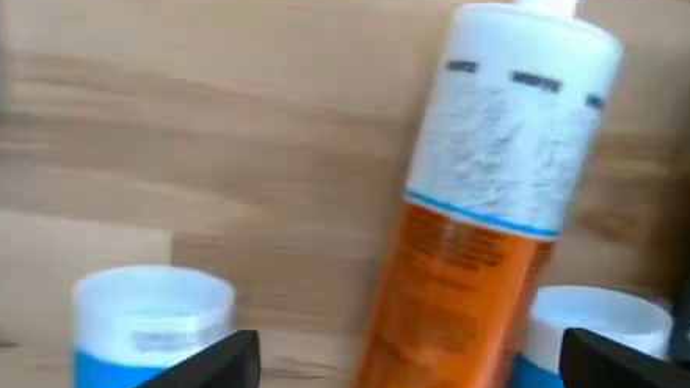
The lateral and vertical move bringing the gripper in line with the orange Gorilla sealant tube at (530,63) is 3.0 cm to the right and 5.8 cm up.
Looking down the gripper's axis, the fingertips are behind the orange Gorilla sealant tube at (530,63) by 4.1 cm.
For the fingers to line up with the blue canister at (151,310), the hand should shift 7.4 cm to the left.
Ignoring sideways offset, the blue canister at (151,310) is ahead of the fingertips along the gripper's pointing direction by 3.8 cm.
